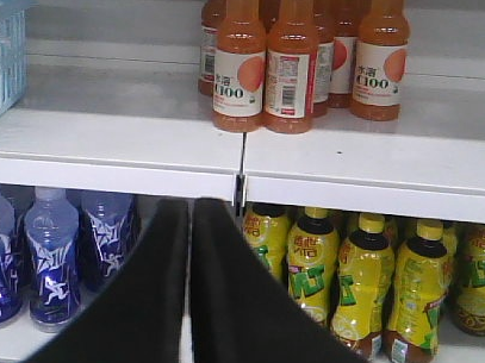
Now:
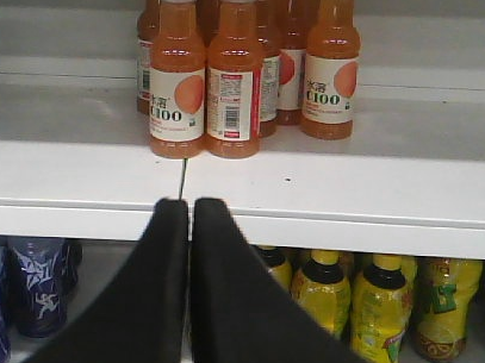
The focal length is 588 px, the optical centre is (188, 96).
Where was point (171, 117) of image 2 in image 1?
[233, 94]
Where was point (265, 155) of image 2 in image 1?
[317, 132]
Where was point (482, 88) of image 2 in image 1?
out of view
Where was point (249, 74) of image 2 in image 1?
[306, 56]
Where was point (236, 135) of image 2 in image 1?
[292, 112]
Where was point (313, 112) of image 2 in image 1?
[363, 95]
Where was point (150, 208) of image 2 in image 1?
[216, 171]
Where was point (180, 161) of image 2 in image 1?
[240, 134]
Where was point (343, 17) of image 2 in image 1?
[394, 7]
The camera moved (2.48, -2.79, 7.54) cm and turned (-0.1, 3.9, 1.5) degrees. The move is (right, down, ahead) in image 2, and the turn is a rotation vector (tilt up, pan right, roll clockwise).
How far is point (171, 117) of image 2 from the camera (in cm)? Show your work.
Same point in image 1: (233, 94)
Lens distortion: small
Corrected for the turn = (233, 94) rotated by (0.1, -3.9, -1.5) degrees = (193, 92)
Disparity in y = 92 − 117 = -25 px
Pixels from centre = 92 − 96 = -4 px
Depth = (focal length × move down − pixels from centre × move ahead) / disparity = (588 × (-2.79) − (-4) × 7.54) / (-25) = (-1640.52 − (-30.16)) / (-25) = -1610.36 / (-25) = 64.4 cm
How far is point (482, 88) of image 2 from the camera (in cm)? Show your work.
Same point in image 1: out of view, so can't triangulate
Depth by eye ≈ 85.2 cm
